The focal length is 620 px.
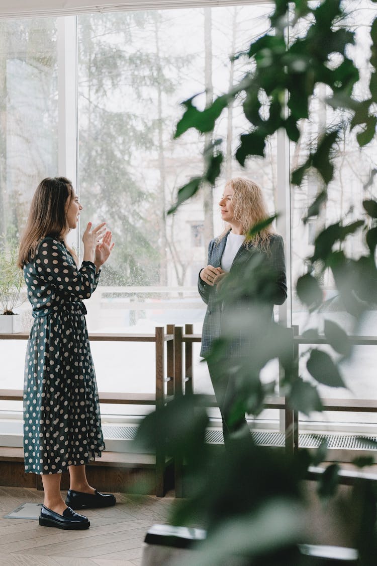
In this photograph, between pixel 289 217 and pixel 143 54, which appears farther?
pixel 143 54

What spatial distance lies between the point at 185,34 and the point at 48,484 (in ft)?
8.42

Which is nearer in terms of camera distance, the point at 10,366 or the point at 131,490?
the point at 131,490

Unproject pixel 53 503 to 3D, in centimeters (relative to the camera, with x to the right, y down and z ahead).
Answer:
(-61, 99, 280)

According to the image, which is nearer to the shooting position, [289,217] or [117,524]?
[289,217]

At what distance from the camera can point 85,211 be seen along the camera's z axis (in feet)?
12.5

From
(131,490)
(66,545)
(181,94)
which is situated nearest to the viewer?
(131,490)

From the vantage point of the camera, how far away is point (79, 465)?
118 inches

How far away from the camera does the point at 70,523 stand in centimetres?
278

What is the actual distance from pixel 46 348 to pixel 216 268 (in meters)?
0.84

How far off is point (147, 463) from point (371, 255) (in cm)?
14

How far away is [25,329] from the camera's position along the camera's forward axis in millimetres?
3857

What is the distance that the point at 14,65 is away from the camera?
3.83 meters

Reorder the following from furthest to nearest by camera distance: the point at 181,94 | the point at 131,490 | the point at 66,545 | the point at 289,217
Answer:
the point at 181,94
the point at 66,545
the point at 289,217
the point at 131,490

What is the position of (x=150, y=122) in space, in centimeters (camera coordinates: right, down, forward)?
(-23, -96, 371)

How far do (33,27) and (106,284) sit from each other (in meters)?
1.63

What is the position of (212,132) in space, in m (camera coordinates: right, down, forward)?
(0.01, -0.07, 0.30)

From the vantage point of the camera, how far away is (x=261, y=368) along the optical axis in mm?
287

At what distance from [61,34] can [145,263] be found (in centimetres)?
145

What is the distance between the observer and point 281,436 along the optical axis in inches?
14.7

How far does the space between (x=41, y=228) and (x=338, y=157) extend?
2.58 meters

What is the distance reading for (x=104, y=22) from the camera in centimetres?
373

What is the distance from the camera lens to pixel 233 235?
2930 mm
